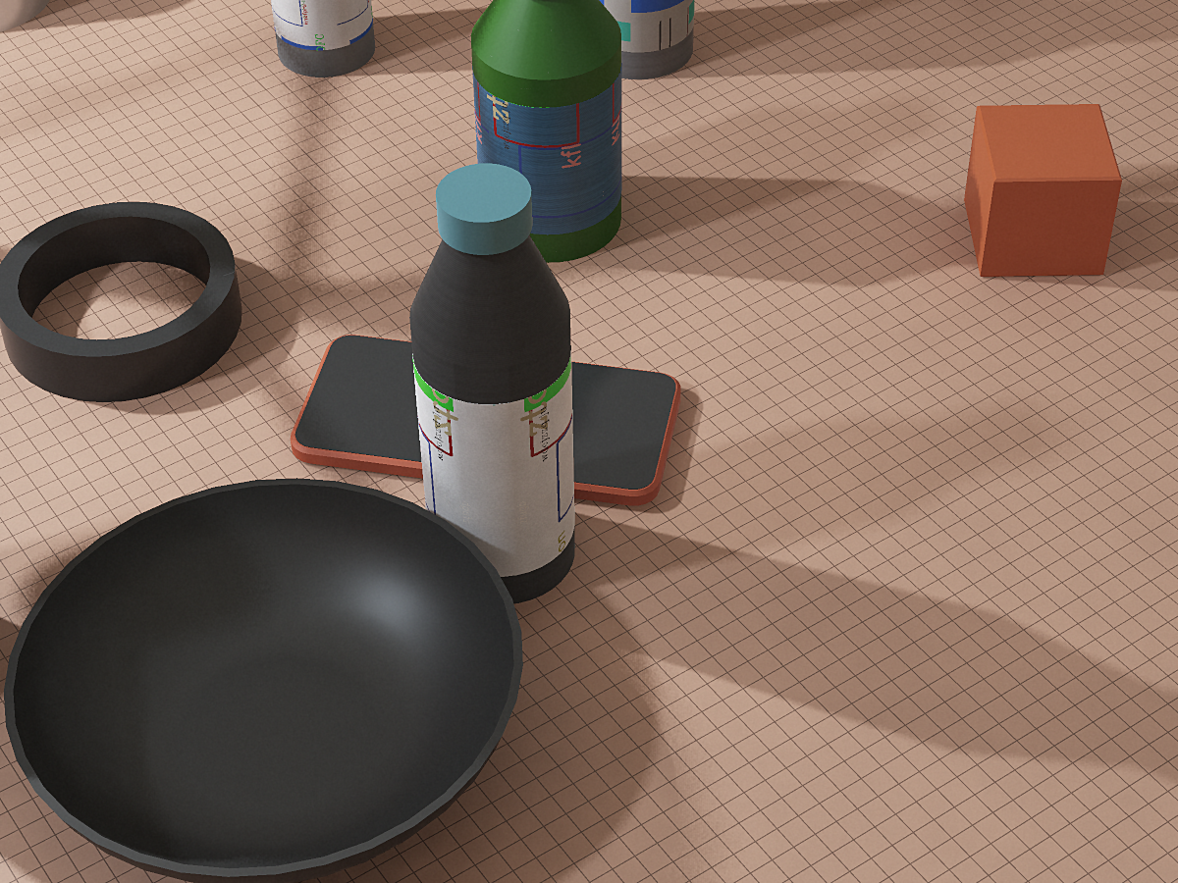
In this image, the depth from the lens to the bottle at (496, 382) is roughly 723 millimetres.
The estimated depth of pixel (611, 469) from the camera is 834 millimetres.
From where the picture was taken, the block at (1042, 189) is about 892 millimetres away.
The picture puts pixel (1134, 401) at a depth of 870 millimetres.
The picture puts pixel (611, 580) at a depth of 806 millimetres.
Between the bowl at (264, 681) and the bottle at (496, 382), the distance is 138 millimetres.
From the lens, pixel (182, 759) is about 745 millimetres away.
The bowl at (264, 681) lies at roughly 769 millimetres from the camera.
